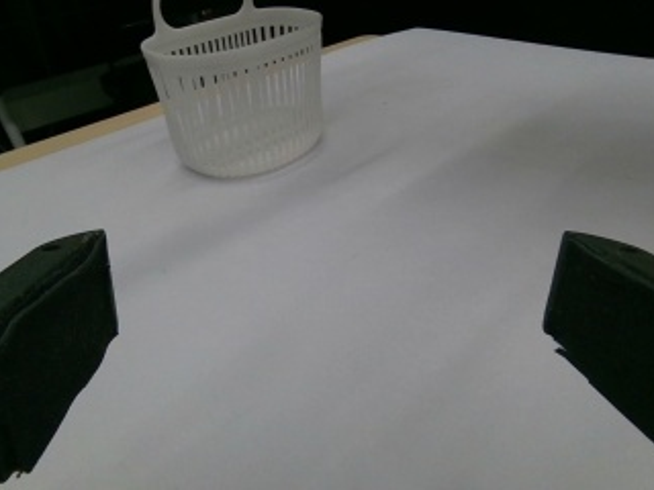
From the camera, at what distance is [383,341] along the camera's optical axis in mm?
213

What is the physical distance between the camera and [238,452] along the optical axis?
0.562ft

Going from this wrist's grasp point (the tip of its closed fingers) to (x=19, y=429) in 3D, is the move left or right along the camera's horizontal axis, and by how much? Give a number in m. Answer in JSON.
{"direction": "left", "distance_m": 0.046}

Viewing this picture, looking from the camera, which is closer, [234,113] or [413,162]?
[234,113]

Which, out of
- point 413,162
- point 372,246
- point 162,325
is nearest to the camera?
point 162,325

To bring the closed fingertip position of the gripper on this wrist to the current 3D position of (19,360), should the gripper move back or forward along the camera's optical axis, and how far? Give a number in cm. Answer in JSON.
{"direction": "back", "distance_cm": 5.3}

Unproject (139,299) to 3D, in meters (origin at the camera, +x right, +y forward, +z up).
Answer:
(-0.104, 0.240, -0.030)

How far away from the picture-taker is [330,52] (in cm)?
61.2

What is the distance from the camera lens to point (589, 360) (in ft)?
0.28

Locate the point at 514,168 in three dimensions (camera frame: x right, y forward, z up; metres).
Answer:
(0.138, 0.338, 0.057)

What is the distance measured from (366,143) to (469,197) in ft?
0.35

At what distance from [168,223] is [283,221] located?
0.259ft

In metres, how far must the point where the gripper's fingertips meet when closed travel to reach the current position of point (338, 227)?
0.17

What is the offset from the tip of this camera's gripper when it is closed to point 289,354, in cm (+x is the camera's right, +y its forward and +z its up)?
(-2.1, 9.7, -5.0)

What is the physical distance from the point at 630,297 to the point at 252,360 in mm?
162

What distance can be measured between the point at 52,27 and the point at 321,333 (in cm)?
174.4

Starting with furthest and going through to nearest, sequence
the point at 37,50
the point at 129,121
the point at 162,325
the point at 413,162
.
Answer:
the point at 37,50 > the point at 129,121 > the point at 413,162 > the point at 162,325

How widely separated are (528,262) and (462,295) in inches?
1.92

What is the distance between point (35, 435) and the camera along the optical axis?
6.3cm

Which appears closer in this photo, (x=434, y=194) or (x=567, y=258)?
(x=567, y=258)

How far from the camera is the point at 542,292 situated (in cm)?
23.7

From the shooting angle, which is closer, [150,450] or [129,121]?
[150,450]

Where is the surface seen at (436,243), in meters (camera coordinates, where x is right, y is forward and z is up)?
(0.065, 0.272, 0.001)

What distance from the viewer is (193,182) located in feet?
1.11

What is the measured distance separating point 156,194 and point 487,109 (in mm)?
312

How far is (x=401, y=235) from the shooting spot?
27.9 centimetres

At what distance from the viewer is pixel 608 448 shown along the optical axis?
0.17 m
